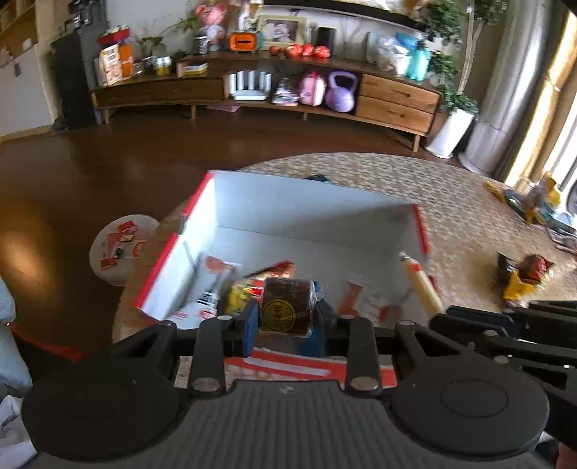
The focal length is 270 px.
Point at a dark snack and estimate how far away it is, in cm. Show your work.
Position in the image: (289, 300)
Endpoints: (285, 333), (290, 279)
Apparent span = √((290 − 285)² + (333 − 279)²) = 54 px
Actual span ≈ 2.9 cm
Depth = focal length × actual span ÷ apparent span = 270 × 2.9 ÷ 54 = 14.5 cm
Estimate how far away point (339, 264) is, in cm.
38.0
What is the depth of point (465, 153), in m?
1.619
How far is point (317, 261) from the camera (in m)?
0.381
